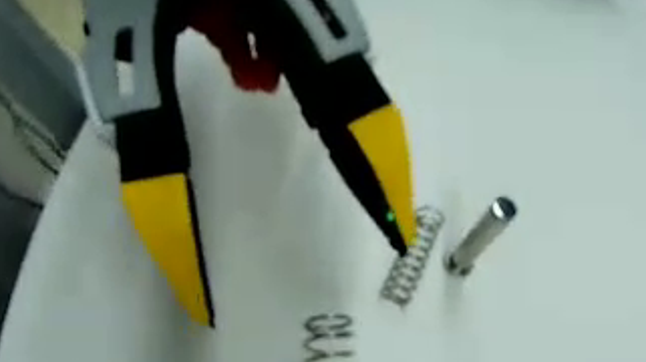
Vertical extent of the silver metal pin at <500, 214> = 5.9 cm
